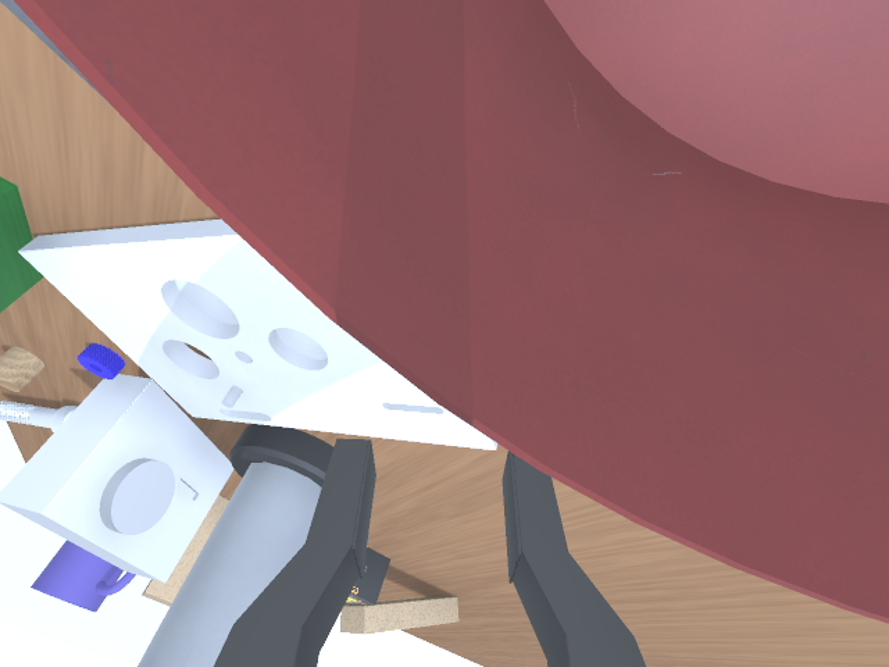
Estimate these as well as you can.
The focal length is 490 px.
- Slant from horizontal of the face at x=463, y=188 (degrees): 88 deg
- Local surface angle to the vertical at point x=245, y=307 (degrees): 90 deg
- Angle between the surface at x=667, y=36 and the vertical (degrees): 90 deg
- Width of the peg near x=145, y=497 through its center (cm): 4.6 cm
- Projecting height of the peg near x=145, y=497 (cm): 0.9 cm
